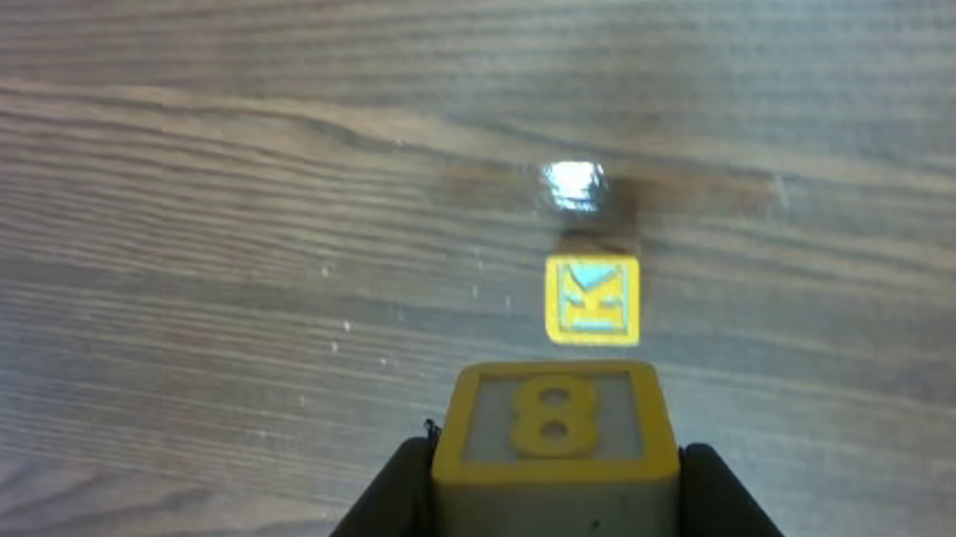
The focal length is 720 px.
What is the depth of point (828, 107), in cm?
24.4
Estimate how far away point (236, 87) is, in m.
0.266
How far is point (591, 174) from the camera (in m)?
0.257
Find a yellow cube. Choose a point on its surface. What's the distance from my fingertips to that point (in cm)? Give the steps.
Where the fingertips would meet: at (579, 481), depth ≈ 9.5 cm
Yellow cube: at (591, 282), depth ≈ 23.3 cm
Forward = object depth − fingertip depth = 23.3 − 9.5 = 13.8 cm
Right of the fingertips ≈ 0.3 cm
Down from the fingertips ≈ -1.3 cm
Distance = √(forward² + right² + down²) = √(13.8² + 0.3² + (-1.3)²) = 13.9 cm
